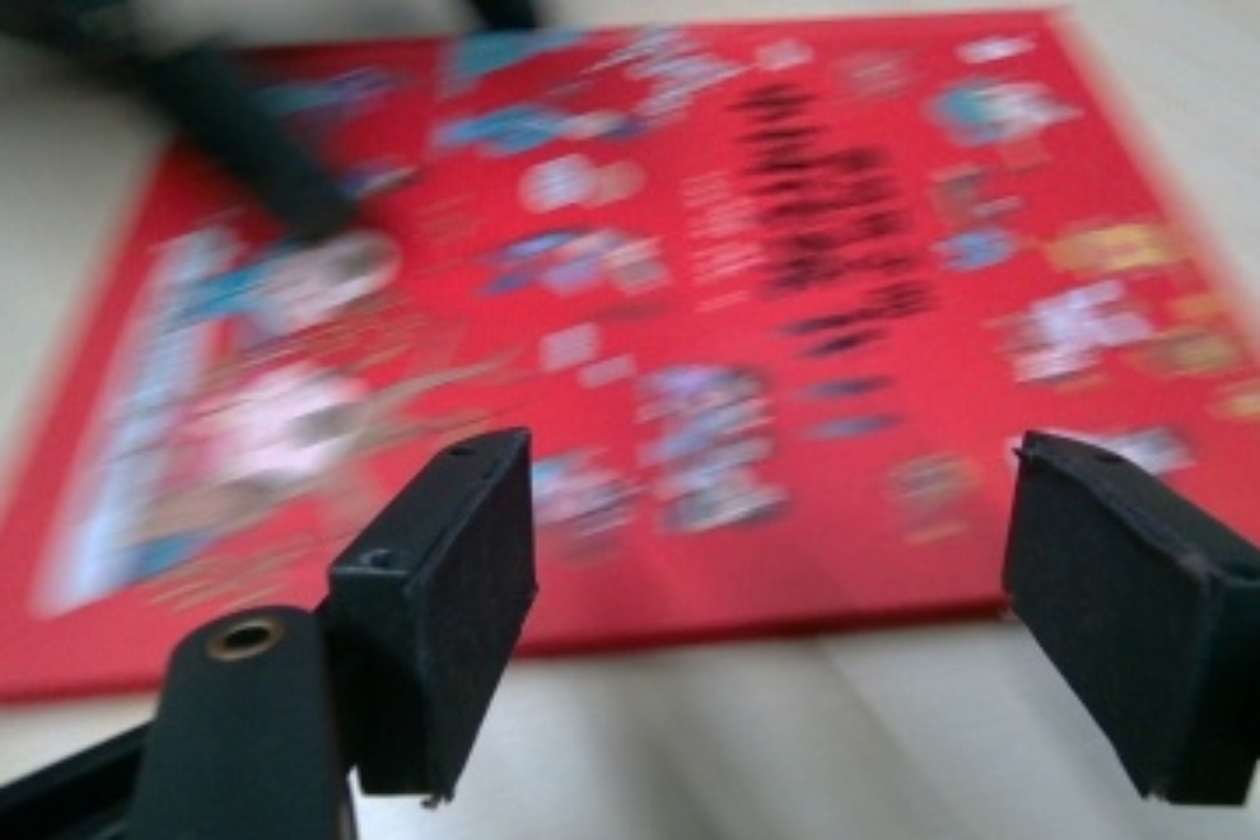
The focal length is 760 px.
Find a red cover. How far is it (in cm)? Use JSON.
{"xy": [782, 253], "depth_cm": 17.1}
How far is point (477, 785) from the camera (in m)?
0.121
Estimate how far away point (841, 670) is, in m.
0.131
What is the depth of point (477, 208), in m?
0.178
